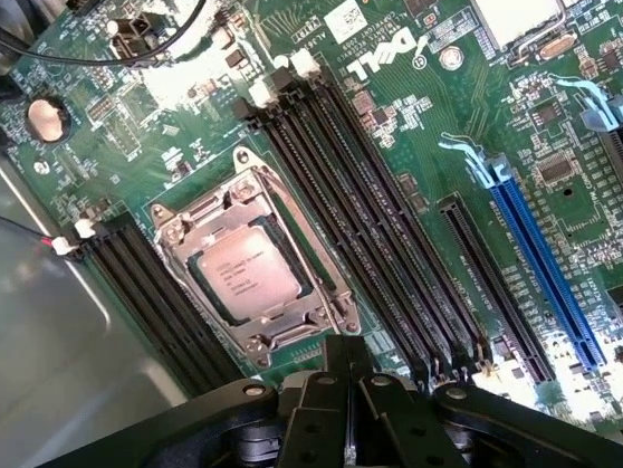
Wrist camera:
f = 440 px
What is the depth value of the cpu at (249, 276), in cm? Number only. 20.9
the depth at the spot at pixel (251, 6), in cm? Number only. 17.2
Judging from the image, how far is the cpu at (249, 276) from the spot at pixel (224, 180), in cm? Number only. 4.7
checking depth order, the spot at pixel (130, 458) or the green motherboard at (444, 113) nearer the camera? spot at pixel (130, 458)
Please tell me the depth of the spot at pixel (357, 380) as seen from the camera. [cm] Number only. 11.9
